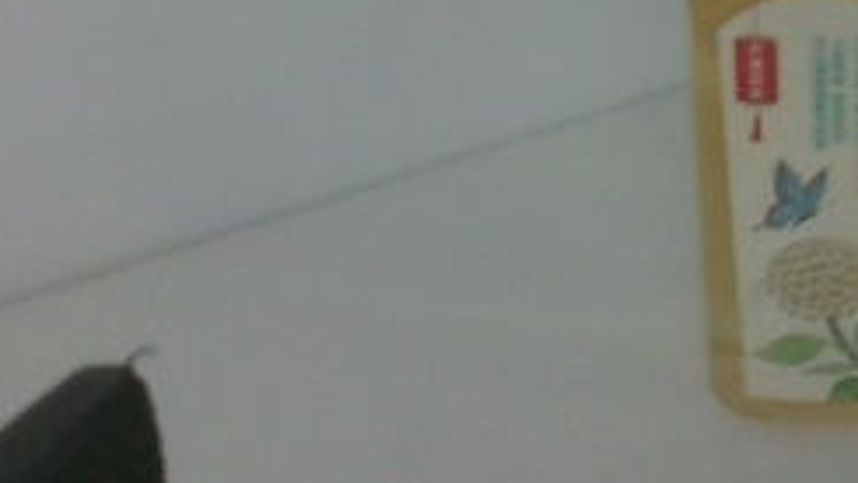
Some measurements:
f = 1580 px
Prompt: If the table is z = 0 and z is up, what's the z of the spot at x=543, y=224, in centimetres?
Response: 0

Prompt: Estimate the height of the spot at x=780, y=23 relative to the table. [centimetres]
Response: 12

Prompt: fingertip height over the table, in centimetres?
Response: 21

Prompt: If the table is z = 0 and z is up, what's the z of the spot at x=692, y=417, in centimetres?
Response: 0

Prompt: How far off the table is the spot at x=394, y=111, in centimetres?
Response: 2

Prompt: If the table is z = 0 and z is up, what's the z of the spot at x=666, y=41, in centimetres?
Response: 2

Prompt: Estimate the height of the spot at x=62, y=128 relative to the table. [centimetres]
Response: 5

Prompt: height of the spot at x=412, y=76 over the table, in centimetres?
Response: 3

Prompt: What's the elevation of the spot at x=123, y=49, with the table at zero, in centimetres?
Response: 7

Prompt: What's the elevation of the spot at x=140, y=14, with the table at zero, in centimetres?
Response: 8

